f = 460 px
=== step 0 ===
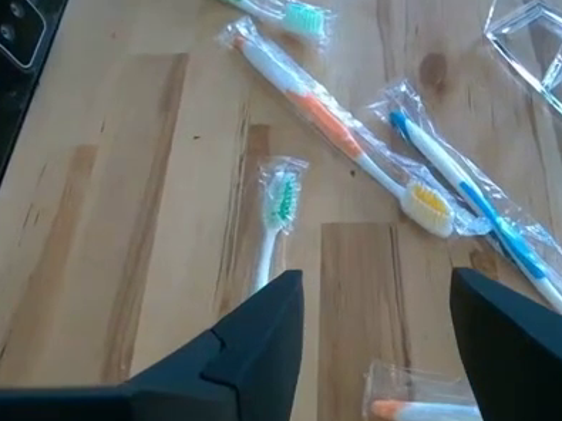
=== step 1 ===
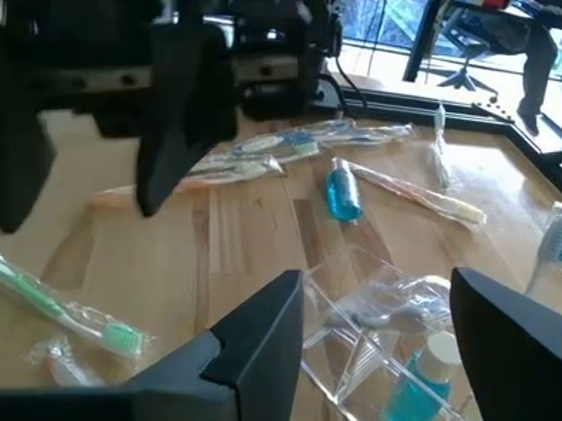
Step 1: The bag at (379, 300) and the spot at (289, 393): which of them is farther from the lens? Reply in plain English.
Looks like the bag at (379, 300).
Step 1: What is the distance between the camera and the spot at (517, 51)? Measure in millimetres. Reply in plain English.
Roughly 2600 mm.
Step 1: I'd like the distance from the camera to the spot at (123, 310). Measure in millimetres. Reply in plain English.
The depth is 358 mm.
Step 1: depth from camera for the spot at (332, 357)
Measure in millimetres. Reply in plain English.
The depth is 349 mm.
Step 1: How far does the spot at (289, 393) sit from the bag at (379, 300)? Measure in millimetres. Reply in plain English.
Roughly 329 mm.
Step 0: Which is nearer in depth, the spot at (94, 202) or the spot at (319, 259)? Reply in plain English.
I'd say the spot at (319, 259).
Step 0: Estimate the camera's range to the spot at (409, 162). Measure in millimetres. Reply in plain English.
Roughly 241 mm from the viewpoint.
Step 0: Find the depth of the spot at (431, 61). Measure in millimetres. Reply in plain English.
274 mm, roughly.
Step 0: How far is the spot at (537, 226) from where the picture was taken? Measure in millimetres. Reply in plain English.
About 215 mm from the camera.
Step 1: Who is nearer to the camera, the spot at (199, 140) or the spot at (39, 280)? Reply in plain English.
I'd say the spot at (199, 140).
